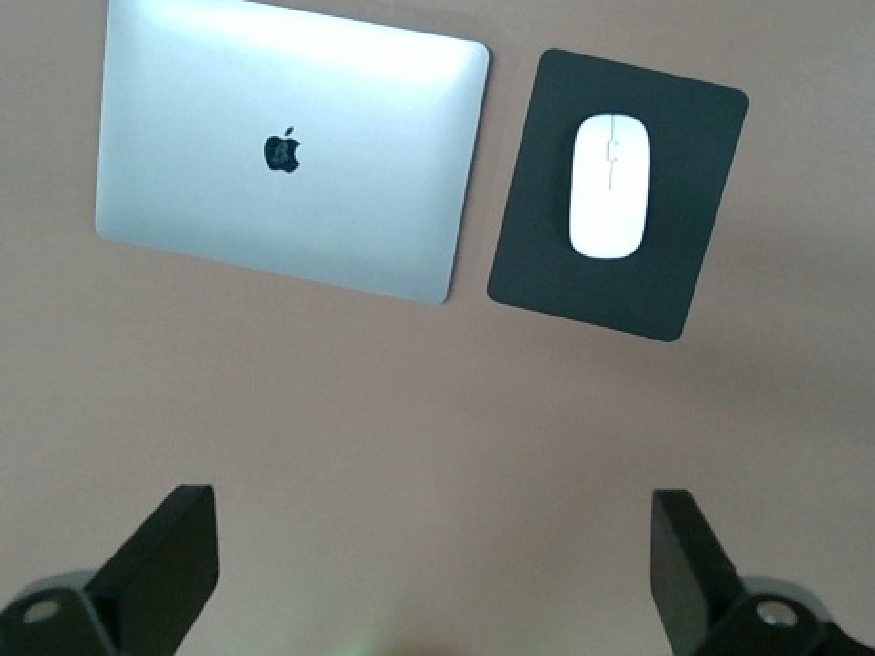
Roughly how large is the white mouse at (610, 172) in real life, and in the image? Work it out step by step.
True size ≈ 11.2 cm
Endpoints: (606, 259), (613, 114)
Size in the image = √((613 - 606)² + (259 - 114)²) = 145 px
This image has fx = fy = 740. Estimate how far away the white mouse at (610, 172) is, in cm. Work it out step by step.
Depth = focal length · true size / size in the image = 740 · 11.2 / 145 = 57.2 cm
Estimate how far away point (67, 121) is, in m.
0.609
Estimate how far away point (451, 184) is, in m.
0.589
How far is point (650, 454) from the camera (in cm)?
63.7
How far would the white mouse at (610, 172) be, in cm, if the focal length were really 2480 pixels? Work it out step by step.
Depth = focal length · true size / size in the image = 2480 · 11.2 / 145 = 191.6 cm
